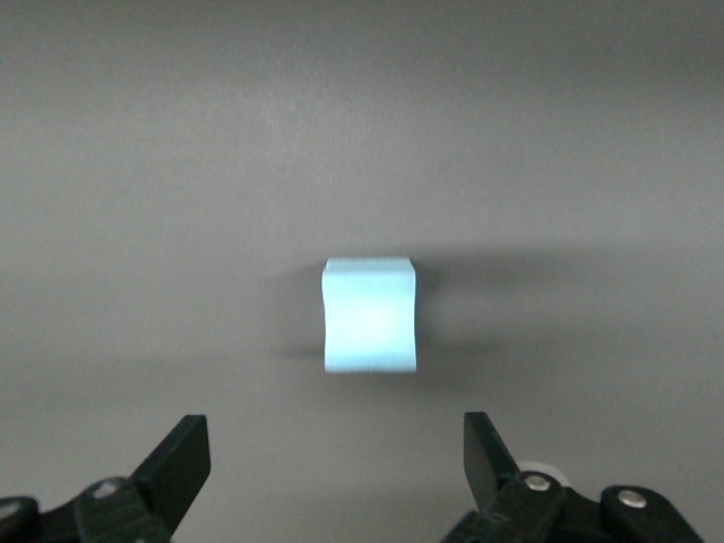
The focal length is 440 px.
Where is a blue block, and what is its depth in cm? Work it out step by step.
Position in the image: (370, 315)
Endpoints: (324, 315), (415, 315)
Span in pixels = 415 - 324 = 91 px
True span ≈ 5.6 cm
Depth = focal length · true span / span in pixels = 440 · 5.6 / 91 = 27.1 cm
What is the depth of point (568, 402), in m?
0.333
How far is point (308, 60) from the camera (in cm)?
29.3
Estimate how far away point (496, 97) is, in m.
0.295
